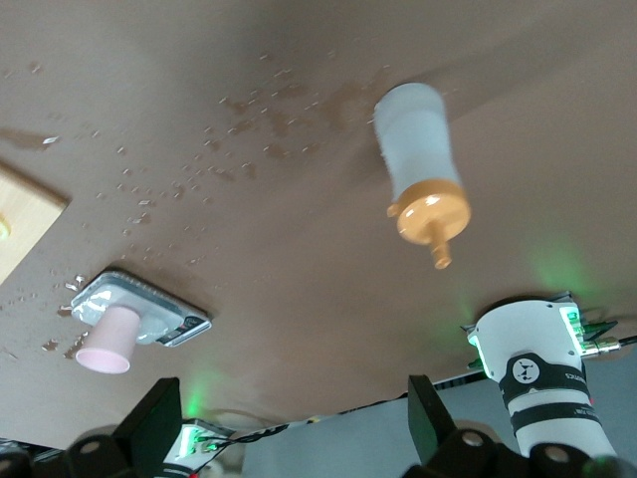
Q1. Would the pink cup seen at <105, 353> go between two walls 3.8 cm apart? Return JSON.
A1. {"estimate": false}

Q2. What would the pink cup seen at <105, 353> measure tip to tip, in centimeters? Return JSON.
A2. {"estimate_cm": 10.0}

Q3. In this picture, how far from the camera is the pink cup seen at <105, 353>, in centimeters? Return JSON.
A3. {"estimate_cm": 55.6}

